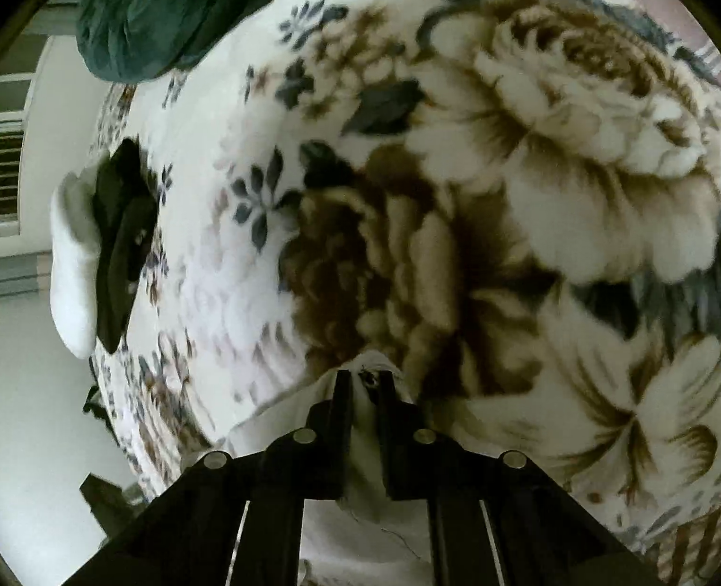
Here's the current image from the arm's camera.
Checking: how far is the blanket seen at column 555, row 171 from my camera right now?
105 millimetres.
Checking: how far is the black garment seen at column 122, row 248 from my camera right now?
300 millimetres.
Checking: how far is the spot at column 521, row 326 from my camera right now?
120 millimetres.
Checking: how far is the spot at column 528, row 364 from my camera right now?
118 millimetres.
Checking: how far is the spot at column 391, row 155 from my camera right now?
147 millimetres.
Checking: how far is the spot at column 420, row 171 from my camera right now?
140 millimetres.
